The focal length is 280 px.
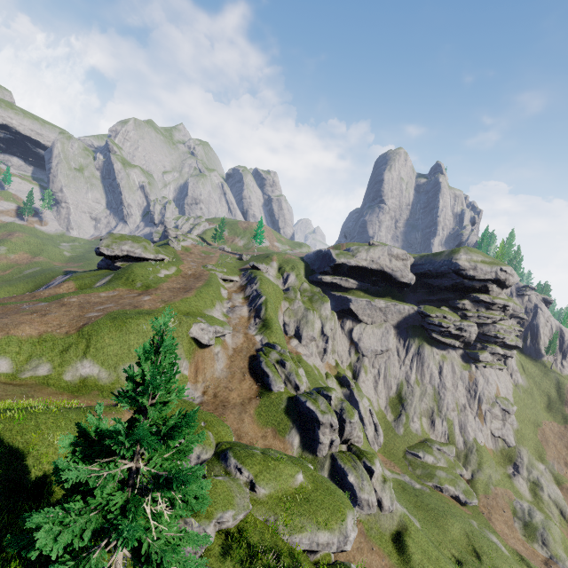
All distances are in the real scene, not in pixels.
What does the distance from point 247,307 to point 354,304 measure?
26.7 m

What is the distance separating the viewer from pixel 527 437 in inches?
2357

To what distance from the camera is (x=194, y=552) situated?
13453 mm

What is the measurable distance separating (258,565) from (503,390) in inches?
2846

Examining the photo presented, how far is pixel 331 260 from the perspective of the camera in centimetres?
6756

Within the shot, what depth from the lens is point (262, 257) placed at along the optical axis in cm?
7275

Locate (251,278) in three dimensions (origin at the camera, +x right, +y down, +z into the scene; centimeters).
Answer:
(-676, -120, 5928)

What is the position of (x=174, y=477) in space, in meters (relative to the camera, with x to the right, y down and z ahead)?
(-3.26, 5.77, 8.45)

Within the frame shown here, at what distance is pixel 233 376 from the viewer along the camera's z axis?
36.3 m

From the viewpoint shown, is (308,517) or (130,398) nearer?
(130,398)

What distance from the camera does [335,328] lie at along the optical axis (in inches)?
2468

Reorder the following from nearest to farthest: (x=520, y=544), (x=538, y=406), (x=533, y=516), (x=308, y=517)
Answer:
1. (x=308, y=517)
2. (x=520, y=544)
3. (x=533, y=516)
4. (x=538, y=406)

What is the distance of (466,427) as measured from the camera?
189ft

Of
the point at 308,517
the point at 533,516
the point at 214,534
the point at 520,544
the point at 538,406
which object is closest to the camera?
the point at 214,534

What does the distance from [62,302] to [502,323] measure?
282 ft

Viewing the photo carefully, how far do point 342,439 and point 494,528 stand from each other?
35854 mm

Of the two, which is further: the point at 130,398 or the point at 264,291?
the point at 264,291

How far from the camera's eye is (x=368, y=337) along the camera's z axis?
64062mm

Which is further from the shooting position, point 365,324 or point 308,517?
point 365,324

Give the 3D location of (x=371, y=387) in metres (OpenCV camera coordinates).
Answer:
(18.51, 21.89, 60.12)

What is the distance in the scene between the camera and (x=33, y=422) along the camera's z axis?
17.1m

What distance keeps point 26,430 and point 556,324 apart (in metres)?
107

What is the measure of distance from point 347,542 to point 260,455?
707cm
